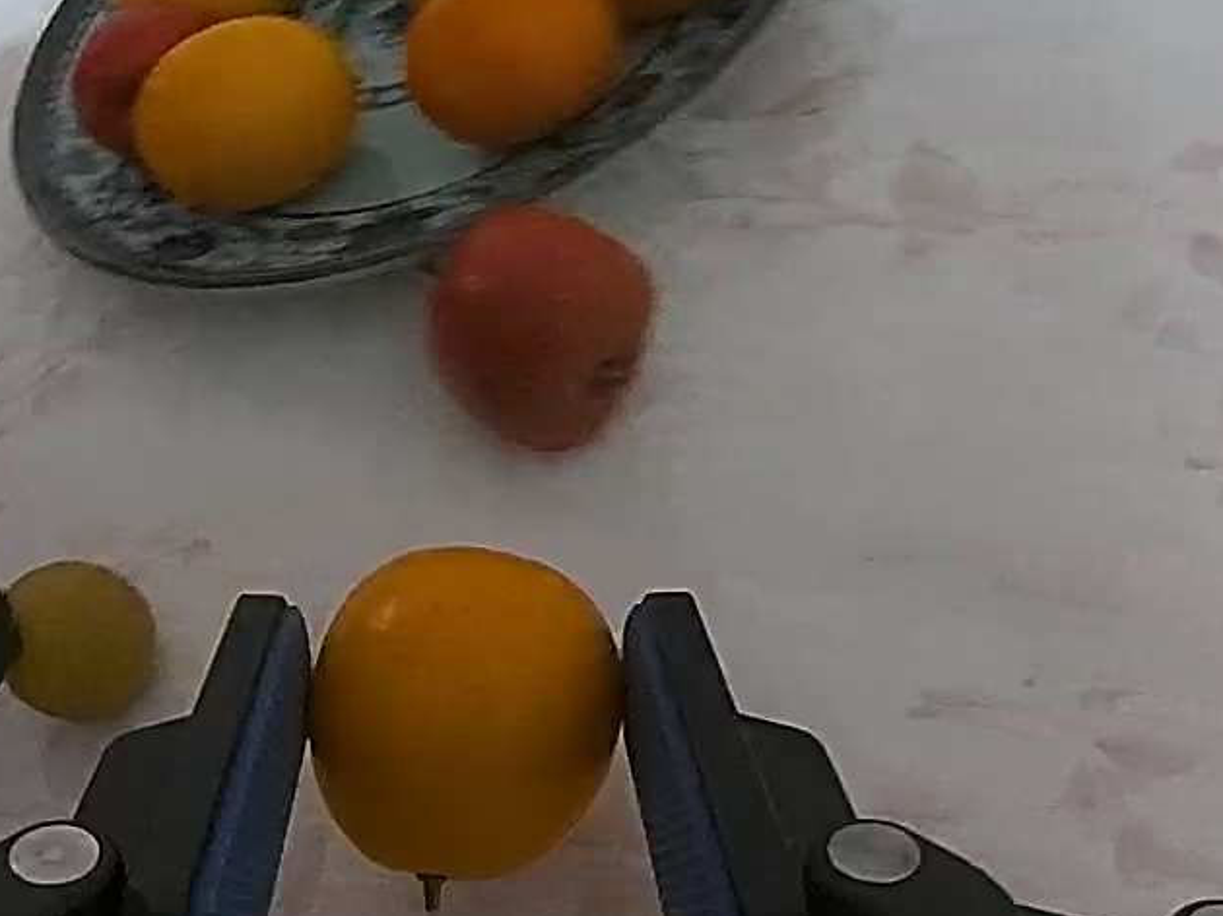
Q: If this image were projected onto a see-through screen, is the small yellow-green fruit @ (78, 641) on the right or left for viewers behind the screen?
a. right
b. left
A: a
Q: Would it be false to say the loose red apple is to the right of the small yellow-green fruit @ (78, 641) from the camera's view?
a. no
b. yes
A: a
Q: If the photo were a map with north at the top, would the orange @ (466, 709) be north of the loose red apple?
a. no
b. yes
A: a
Q: Going from the top of the image toward the bottom, which do you get to later: the small yellow-green fruit @ (78, 641) or the loose red apple?
a. the small yellow-green fruit
b. the loose red apple
A: a
